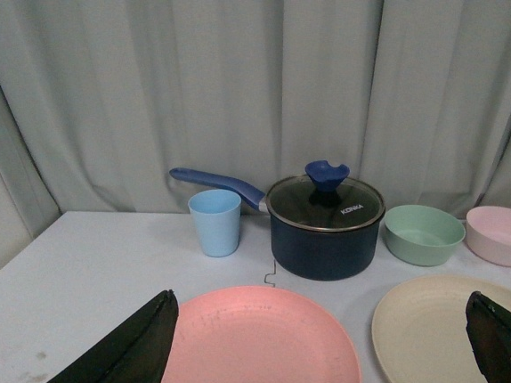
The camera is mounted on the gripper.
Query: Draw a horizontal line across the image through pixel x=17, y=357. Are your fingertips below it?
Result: No.
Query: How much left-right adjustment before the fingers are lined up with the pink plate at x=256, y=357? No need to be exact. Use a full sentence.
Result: The TCP must translate sideways to align with the pink plate at x=256, y=357, by 0.04 meters to the left.
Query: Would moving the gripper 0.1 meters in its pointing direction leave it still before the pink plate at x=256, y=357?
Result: yes
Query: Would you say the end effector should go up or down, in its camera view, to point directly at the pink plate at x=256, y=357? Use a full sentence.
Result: The gripper, to aim squarely at the pink plate at x=256, y=357, must move in the image down.
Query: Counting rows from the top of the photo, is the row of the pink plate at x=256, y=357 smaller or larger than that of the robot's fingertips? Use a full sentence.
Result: The row number is larger for the pink plate at x=256, y=357.
